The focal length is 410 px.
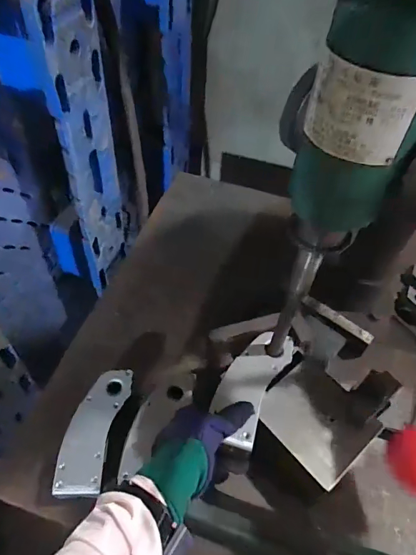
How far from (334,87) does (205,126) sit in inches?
49.55

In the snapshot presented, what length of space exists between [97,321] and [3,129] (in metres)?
0.400

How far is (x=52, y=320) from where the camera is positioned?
44.59 inches

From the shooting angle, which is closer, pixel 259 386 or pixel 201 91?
pixel 259 386

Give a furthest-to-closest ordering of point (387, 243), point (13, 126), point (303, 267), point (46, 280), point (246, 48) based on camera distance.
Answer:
1. point (246, 48)
2. point (46, 280)
3. point (13, 126)
4. point (387, 243)
5. point (303, 267)

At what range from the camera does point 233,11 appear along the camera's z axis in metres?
1.175

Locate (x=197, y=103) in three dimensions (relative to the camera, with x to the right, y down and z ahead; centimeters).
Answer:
(-3.4, -57.4, 134.8)

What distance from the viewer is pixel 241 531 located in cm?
50.6

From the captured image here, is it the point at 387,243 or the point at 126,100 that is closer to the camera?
the point at 387,243

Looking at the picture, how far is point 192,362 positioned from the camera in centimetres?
70.4

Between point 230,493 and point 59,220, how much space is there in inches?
29.52

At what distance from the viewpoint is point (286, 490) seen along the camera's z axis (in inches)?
19.92

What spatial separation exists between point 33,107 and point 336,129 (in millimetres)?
725

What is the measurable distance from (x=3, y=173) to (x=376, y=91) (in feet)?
2.469

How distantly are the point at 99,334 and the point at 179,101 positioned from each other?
738 mm

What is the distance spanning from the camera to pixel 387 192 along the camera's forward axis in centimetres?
31.7

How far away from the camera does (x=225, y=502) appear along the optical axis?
514 millimetres

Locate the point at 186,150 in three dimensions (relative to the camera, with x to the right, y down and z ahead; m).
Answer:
(-0.068, -0.410, 1.319)

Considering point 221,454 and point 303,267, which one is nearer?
point 303,267

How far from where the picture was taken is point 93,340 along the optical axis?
73.3 cm

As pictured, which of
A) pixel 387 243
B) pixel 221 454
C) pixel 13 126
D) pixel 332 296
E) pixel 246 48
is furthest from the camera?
pixel 246 48

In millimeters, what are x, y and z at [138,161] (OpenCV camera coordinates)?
(-162, -268, 948)

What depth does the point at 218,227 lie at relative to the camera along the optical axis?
870mm
